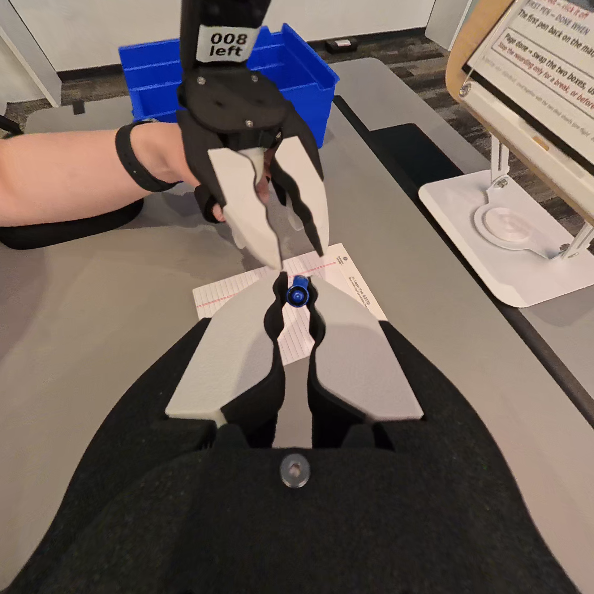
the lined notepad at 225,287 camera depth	12.2 in
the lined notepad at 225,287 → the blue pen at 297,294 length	8.2 in
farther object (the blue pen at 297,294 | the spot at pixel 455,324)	the spot at pixel 455,324
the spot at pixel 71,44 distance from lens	71.3 in
